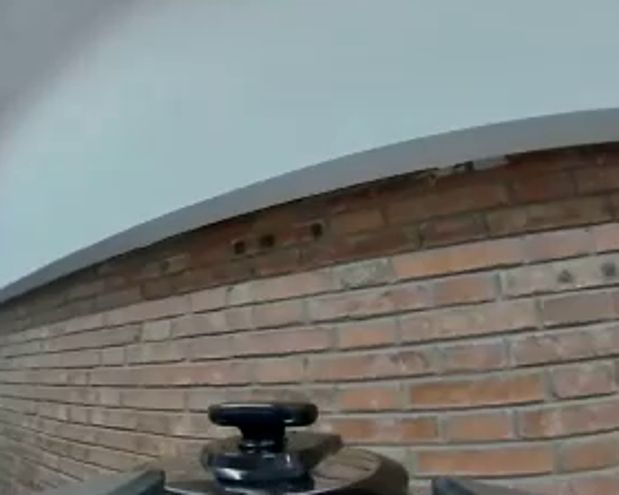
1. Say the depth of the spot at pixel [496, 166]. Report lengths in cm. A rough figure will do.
Roughly 61 cm
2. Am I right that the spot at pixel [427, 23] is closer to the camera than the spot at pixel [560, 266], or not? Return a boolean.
False
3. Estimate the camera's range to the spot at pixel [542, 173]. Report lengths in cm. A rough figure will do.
Roughly 57 cm
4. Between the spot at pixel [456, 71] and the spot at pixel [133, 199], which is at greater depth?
The spot at pixel [133, 199]
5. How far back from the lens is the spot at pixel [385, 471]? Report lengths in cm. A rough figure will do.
Roughly 22 cm
